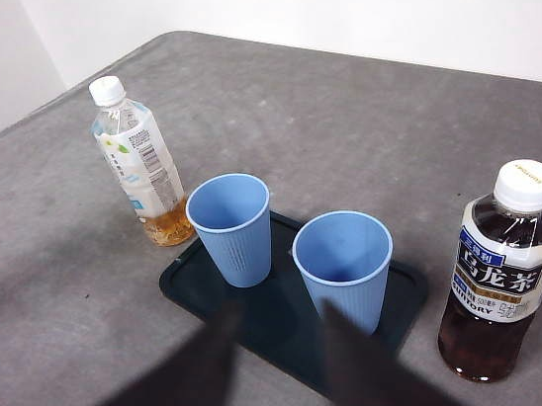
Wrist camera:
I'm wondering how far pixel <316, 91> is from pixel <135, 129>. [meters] 0.392
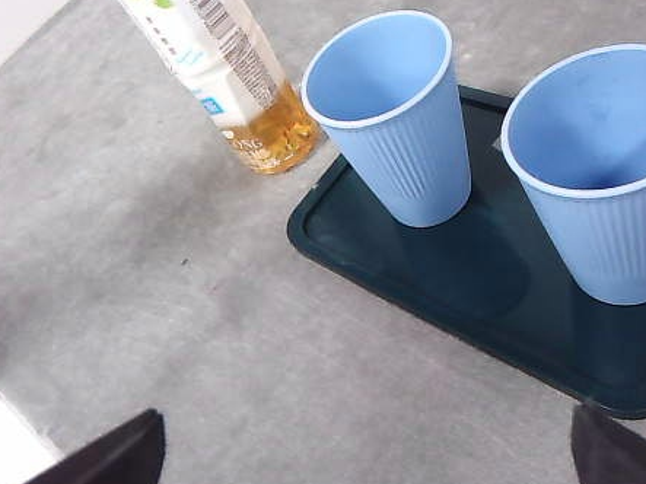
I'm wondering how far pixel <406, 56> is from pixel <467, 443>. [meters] 0.213
